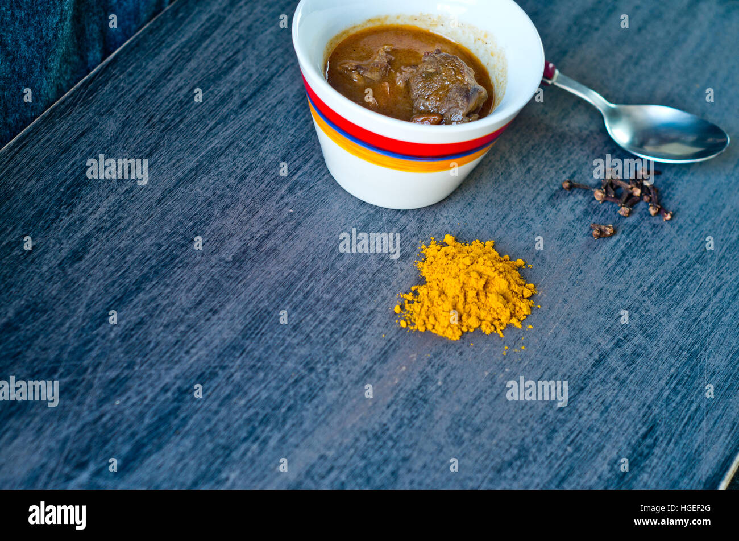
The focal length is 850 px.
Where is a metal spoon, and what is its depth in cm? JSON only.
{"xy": [650, 126], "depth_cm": 36.7}
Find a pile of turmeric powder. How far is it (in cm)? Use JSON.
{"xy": [465, 291], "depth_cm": 31.8}
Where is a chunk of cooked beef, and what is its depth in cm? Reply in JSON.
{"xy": [446, 88], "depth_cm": 31.1}
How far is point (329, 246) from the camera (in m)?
0.333
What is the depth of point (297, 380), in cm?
30.9
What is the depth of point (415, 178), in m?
0.318
